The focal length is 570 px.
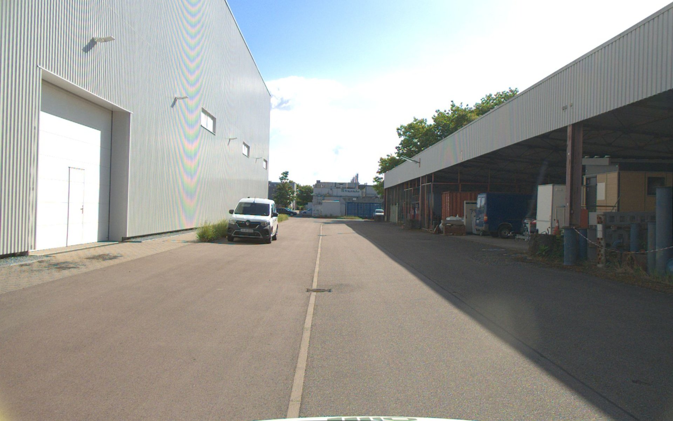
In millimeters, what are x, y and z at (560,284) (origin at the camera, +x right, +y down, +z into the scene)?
(4421, 1489, 11461)

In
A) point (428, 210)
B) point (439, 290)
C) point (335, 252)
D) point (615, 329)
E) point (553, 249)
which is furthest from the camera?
point (428, 210)

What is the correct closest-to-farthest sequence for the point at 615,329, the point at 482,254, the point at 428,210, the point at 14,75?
the point at 615,329 → the point at 14,75 → the point at 482,254 → the point at 428,210

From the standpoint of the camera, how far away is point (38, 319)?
7101mm

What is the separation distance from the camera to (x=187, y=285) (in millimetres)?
10876

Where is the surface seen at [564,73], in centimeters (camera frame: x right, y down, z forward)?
(686, -394, 1747)

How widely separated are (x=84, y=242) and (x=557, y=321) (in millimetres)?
15203

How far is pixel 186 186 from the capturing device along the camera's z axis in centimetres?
2854

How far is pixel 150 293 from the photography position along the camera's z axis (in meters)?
9.56

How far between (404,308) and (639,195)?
41.0 feet

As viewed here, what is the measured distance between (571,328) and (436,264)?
8.33 metres

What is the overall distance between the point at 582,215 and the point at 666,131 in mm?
11411

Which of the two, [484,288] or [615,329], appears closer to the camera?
[615,329]

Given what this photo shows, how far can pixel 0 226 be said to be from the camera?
12205 mm

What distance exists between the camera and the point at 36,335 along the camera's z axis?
6.30 meters

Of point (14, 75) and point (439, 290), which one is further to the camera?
point (14, 75)

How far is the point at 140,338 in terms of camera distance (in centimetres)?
645

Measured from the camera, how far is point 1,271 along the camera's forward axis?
36.5 feet

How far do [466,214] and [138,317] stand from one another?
28557mm

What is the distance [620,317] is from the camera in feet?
26.3

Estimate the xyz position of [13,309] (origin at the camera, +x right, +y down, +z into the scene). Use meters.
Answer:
(-4.42, 1.31, 7.60)

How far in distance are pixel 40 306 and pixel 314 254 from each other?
1178 cm

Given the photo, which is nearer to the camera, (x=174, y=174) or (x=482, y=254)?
(x=482, y=254)
